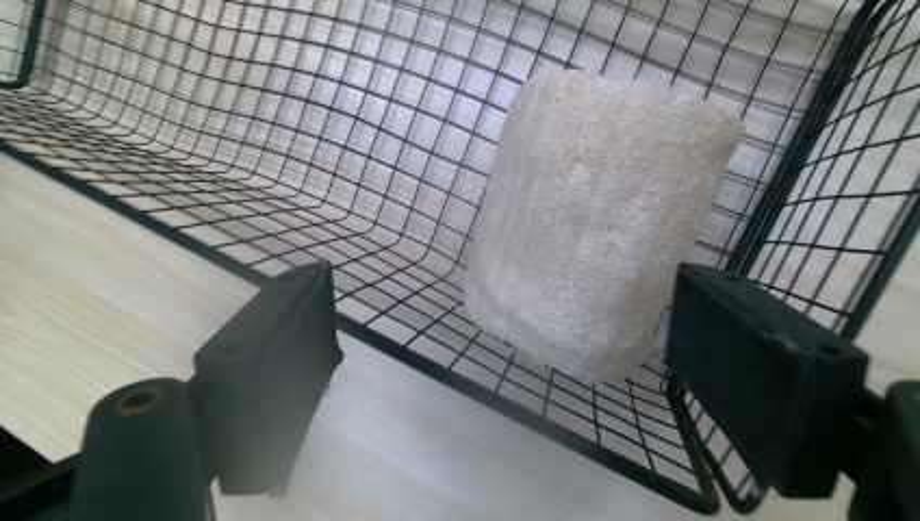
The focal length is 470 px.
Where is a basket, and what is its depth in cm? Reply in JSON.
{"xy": [278, 126], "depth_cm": 21.7}
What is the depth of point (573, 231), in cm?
12.2
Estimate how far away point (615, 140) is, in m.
0.12
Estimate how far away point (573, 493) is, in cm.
18.8
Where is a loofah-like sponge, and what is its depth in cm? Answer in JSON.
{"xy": [615, 146], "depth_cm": 11.6}
